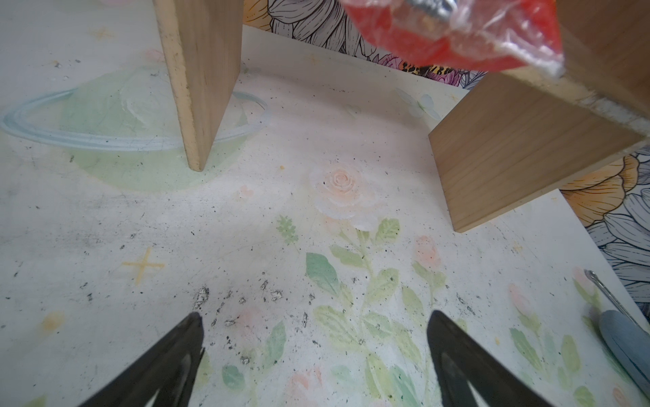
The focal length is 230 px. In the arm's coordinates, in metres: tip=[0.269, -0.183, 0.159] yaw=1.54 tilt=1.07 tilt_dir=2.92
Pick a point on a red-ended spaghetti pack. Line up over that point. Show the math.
Red-ended spaghetti pack: pixel (463, 34)
Where the gripper would land: (264, 343)
Error right in the image ≈ 0.026 m
Error up in the image ≈ 0.074 m
Image right, in the arm's axes = (cos(yaw), sin(yaw)) = (cos(1.54), sin(1.54)) = (0.031, 1.000)
Image up, in the arm's axes = (-sin(yaw), cos(yaw)) = (-1.000, 0.031)
Move = error right * image right + error up * image up = 0.026 * (0.031, 1.000) + 0.074 * (-1.000, 0.031) = (-0.073, 0.028) m
Target = tip + move = (0.269, -0.183) + (-0.073, 0.028) = (0.196, -0.155) m
Distance to move = sqrt((-0.073)^2 + 0.028^2) = 0.078 m
Lined up to begin with (within 0.02 m)? 0.078 >= 0.02, so no
